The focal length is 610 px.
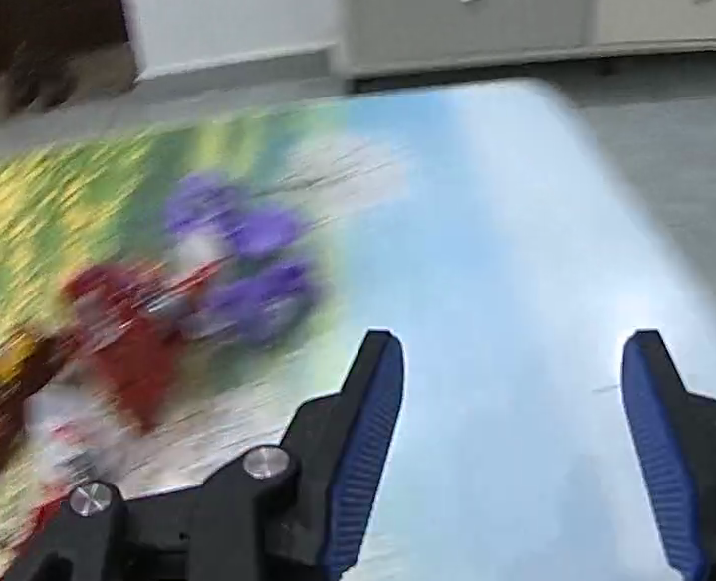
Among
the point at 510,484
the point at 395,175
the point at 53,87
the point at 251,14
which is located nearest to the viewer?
the point at 510,484

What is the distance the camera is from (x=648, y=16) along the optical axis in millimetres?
1311

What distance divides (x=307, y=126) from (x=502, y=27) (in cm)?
103.3

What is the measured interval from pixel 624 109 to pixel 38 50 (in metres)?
1.941

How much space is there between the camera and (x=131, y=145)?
1.661ft

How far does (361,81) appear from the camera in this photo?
147.0cm

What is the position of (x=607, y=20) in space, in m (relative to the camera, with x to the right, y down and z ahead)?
(0.605, -0.669, 1.317)

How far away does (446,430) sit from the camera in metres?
0.267

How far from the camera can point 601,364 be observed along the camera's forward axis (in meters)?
0.278

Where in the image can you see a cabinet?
[622,3]

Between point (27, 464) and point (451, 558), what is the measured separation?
0.703 feet

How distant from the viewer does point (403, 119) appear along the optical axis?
48.1 centimetres

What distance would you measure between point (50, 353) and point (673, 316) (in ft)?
1.076

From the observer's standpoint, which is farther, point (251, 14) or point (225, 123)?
point (251, 14)

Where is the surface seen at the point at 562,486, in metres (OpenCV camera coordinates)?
(0.080, 0.084, 0.236)

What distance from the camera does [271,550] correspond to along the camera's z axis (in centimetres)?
7.7

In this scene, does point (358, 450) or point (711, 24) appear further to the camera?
point (711, 24)

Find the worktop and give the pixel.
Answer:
[483, 232]

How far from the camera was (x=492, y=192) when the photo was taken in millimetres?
392
